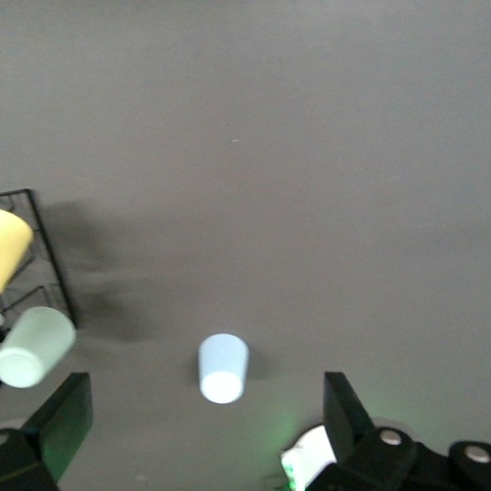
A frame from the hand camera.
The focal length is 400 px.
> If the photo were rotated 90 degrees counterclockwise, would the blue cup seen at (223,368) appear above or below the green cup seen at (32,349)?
Above.
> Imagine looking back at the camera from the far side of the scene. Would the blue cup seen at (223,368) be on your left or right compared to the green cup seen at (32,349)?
Left.
